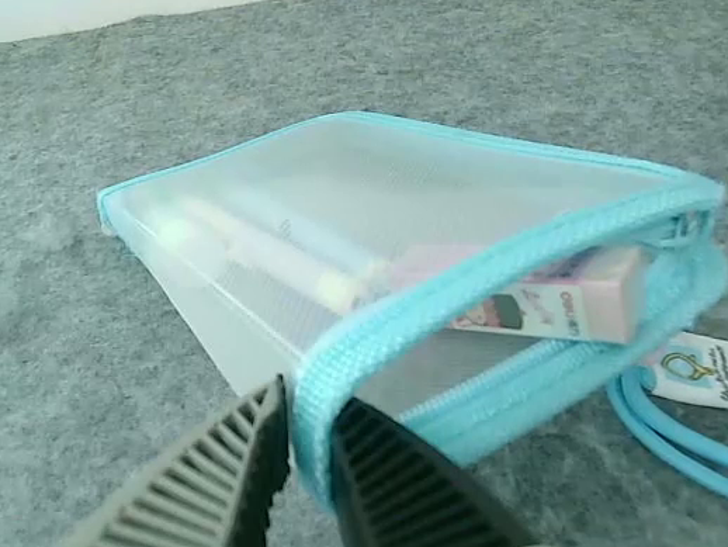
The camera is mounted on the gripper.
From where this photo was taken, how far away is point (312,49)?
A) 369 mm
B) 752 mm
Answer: A
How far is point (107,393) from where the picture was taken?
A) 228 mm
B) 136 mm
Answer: A
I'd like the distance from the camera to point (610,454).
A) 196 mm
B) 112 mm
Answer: A
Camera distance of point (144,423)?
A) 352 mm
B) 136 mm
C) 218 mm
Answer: C
